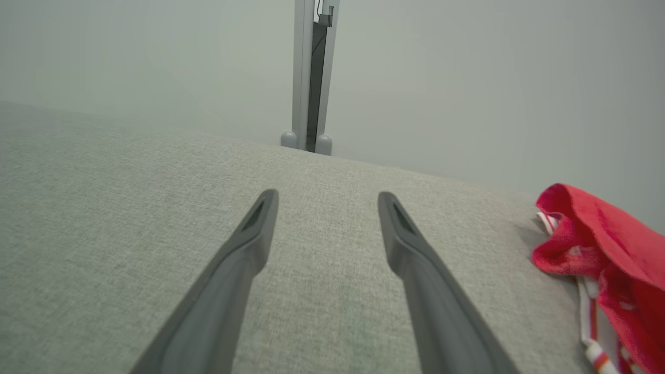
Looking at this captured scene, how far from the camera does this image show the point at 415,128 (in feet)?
1.848

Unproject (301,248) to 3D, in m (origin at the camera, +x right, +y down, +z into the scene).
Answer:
(-0.018, 0.039, 0.153)

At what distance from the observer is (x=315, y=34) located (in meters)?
0.508

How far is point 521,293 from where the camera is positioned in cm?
14.7

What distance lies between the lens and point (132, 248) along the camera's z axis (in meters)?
0.137

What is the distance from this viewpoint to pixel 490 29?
1.454 feet

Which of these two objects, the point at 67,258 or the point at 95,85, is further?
the point at 95,85

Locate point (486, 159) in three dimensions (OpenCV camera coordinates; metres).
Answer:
(0.352, -0.056, 0.569)

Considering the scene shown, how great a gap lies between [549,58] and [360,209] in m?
0.520

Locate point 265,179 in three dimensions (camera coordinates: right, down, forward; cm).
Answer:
(-5.6, -0.4, 21.6)

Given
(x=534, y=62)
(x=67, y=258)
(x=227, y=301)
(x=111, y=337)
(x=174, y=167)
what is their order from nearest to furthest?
(x=227, y=301) < (x=111, y=337) < (x=67, y=258) < (x=174, y=167) < (x=534, y=62)

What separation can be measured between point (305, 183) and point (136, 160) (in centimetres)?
14.8

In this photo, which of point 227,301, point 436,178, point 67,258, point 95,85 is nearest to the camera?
point 227,301

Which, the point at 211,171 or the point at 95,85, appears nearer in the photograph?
the point at 211,171

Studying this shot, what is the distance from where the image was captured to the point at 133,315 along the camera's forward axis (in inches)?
4.25

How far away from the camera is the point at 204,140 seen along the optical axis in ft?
0.897

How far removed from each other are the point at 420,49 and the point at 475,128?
205 mm

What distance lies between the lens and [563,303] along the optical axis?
0.473 feet

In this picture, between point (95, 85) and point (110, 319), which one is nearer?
point (110, 319)

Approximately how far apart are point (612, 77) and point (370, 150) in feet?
1.563

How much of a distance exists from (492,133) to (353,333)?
56.9 cm

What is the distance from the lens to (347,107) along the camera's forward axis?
567 mm

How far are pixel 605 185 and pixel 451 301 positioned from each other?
76.4 cm
